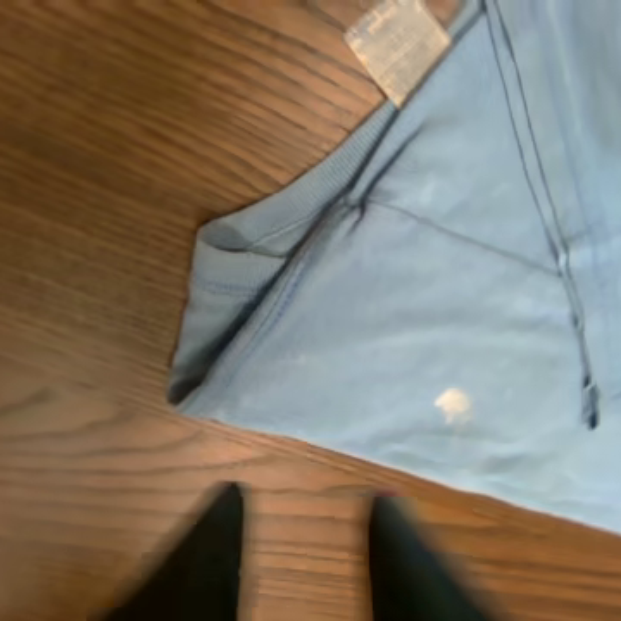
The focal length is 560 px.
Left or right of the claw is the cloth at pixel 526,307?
Right.
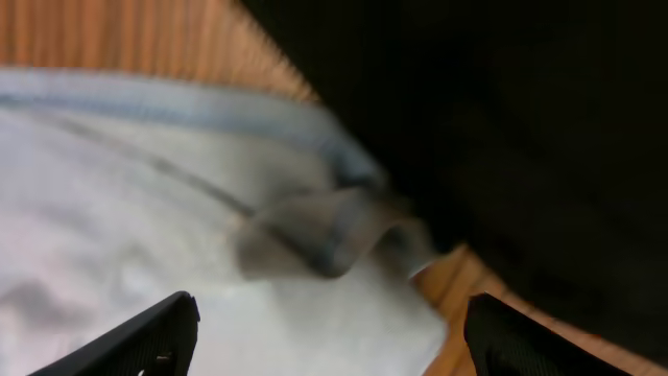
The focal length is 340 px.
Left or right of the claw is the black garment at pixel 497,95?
Right.
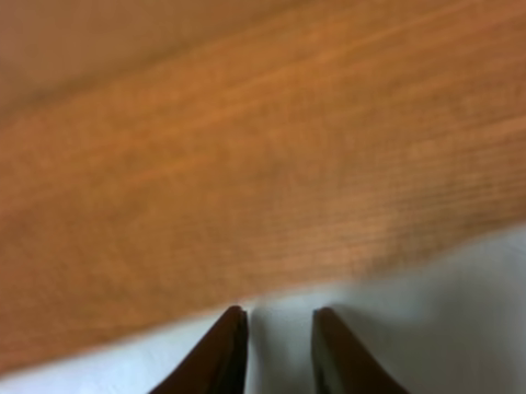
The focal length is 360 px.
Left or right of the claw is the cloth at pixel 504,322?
Right.
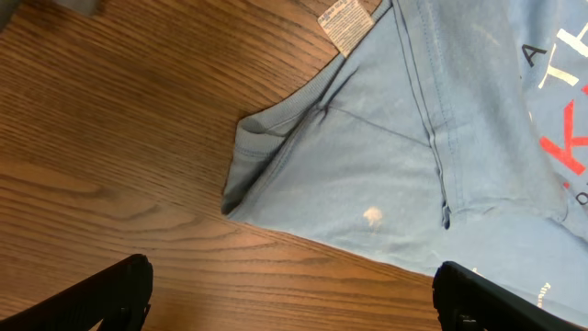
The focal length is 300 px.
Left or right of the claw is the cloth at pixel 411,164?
Right.
